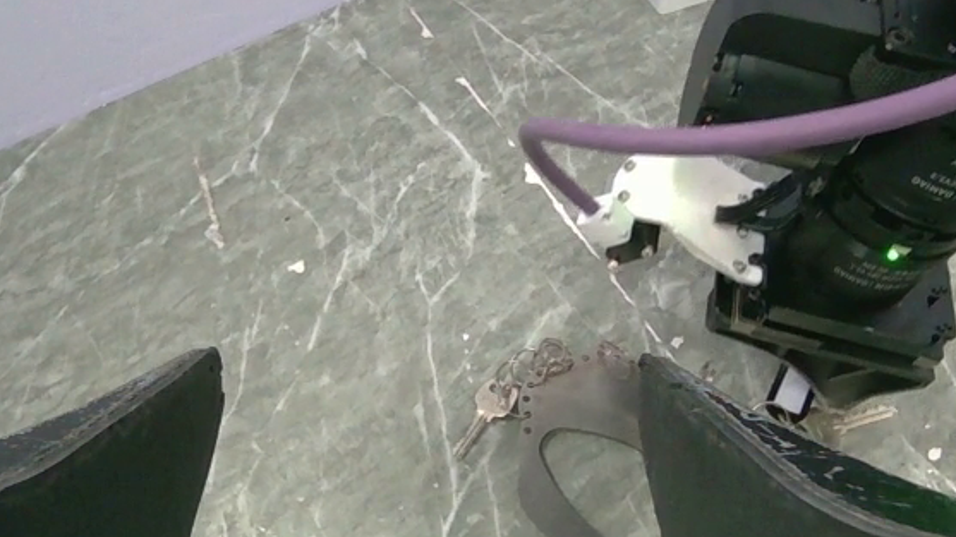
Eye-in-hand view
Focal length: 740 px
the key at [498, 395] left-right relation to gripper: Right
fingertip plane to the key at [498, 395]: 0.143 m
